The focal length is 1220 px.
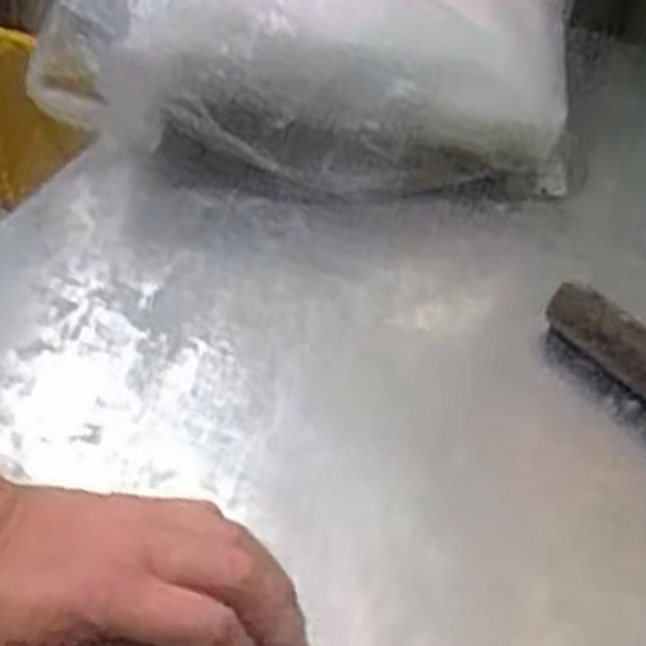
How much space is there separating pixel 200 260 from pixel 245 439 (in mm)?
142

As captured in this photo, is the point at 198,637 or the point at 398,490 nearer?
the point at 198,637

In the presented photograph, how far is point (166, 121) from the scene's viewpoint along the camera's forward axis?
2.224 ft

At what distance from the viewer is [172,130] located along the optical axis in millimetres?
681

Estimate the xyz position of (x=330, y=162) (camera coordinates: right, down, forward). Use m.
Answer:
(0.004, -0.089, 0.690)

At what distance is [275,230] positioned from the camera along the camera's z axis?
0.68 metres

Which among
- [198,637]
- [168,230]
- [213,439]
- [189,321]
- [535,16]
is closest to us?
[198,637]

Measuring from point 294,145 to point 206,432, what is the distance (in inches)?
8.24

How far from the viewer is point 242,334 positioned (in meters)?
0.60

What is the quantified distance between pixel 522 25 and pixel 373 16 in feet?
0.35

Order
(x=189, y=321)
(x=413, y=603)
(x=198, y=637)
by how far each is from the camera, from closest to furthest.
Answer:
1. (x=198, y=637)
2. (x=413, y=603)
3. (x=189, y=321)

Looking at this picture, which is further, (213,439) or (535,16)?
(535,16)

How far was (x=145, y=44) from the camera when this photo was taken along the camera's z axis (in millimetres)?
661

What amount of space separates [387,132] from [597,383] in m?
0.19

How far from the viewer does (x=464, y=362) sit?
62.1 centimetres

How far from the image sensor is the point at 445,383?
0.61 meters

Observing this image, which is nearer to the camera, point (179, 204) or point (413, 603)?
point (413, 603)

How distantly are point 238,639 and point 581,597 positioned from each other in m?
0.15

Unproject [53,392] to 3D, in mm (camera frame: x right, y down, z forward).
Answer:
(-125, 32, 557)

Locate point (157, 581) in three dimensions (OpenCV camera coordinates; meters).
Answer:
(-0.059, 0.091, 0.424)

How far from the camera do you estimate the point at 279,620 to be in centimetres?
45.1

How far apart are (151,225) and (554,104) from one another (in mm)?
244

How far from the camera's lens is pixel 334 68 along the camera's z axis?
0.69 metres
